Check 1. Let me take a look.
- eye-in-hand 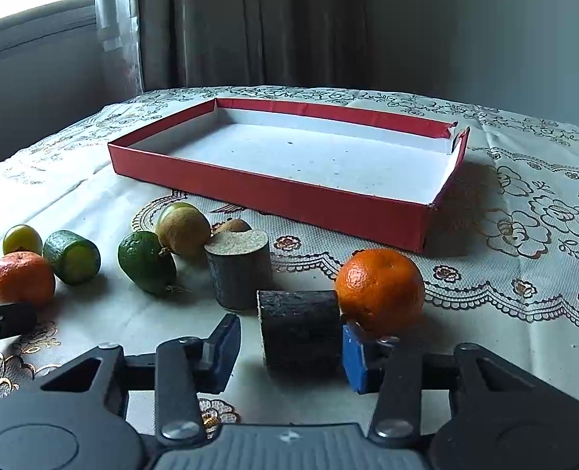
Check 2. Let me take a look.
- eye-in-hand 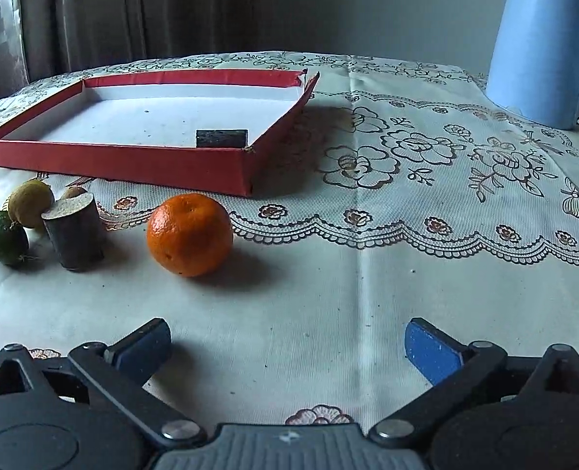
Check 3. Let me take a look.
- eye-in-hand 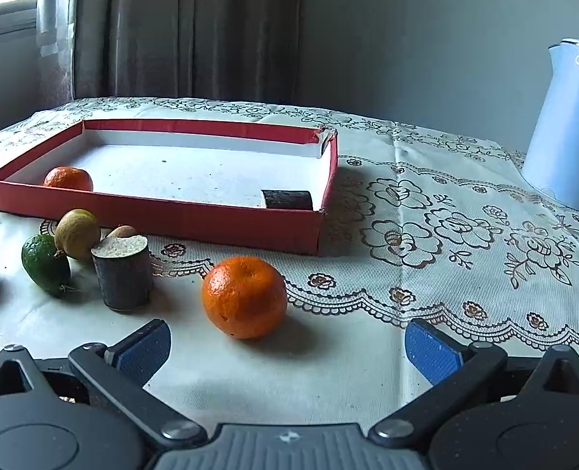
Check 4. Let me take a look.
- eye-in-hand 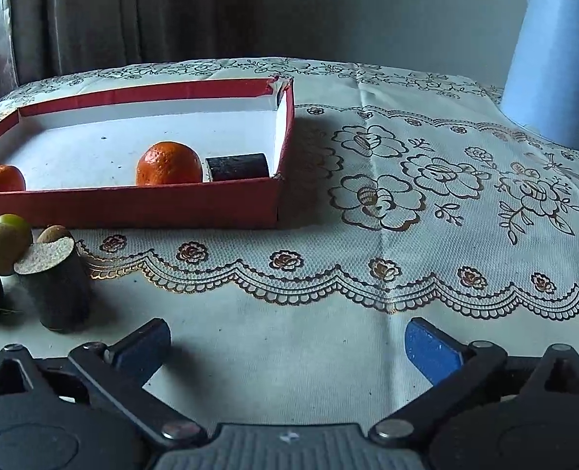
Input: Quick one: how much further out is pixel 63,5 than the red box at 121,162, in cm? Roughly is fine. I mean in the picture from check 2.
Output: 35 centimeters
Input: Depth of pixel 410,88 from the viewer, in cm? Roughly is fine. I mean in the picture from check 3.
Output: 106 centimeters
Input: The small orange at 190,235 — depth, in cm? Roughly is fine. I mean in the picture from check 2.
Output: 16 centimeters
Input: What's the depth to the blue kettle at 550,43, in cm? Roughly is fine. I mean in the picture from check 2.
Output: 33 centimeters
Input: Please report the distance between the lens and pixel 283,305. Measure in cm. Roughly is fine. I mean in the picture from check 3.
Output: 18 centimeters
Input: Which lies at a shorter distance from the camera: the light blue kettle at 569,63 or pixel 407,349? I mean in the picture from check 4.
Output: pixel 407,349
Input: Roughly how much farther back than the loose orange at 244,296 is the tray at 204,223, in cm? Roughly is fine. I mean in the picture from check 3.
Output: 7 centimeters
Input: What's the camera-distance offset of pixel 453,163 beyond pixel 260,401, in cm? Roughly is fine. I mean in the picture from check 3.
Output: 31 centimeters
